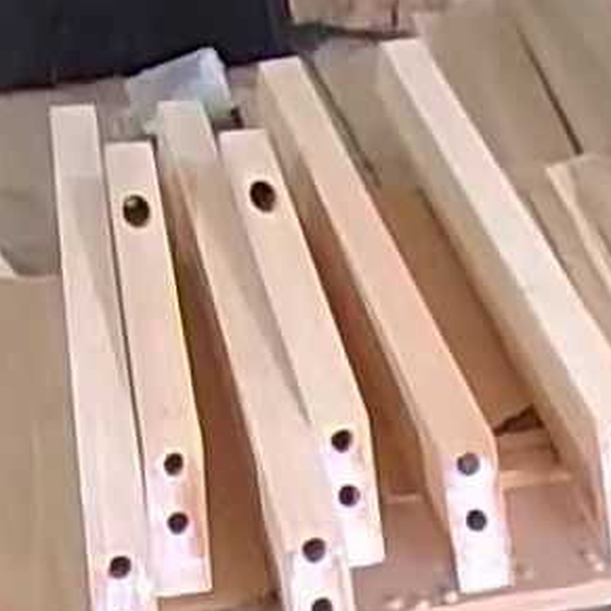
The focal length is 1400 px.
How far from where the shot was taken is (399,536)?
73.5 cm

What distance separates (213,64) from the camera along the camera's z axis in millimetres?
1178

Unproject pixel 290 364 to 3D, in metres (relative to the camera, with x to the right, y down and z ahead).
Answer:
(-0.008, 0.031, 0.723)

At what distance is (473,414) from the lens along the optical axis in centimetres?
68.6

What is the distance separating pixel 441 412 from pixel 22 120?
801mm

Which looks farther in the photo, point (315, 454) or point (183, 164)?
point (183, 164)

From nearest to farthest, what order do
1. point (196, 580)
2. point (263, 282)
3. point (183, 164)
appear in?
point (196, 580), point (263, 282), point (183, 164)

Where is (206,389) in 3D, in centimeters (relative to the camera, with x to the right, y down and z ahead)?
(-5.8, 5.0, 82.5)

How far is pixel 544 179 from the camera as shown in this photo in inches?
37.54

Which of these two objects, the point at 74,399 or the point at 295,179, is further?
the point at 295,179

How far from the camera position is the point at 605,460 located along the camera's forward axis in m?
0.701

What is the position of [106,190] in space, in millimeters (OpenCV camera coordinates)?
(-117, -67, 830)

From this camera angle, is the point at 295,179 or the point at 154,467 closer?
the point at 154,467

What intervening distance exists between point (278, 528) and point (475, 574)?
11.0 centimetres

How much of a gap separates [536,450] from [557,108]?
82.3 cm

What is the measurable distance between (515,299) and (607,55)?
54.0 centimetres

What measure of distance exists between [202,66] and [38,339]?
1.589 feet

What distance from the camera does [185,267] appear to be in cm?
81.1

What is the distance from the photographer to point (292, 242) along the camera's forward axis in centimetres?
80.3

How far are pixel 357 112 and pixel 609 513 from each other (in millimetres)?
810

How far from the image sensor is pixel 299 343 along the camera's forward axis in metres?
0.737

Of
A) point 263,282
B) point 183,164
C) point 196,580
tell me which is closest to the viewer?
point 196,580

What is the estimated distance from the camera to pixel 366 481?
688 millimetres
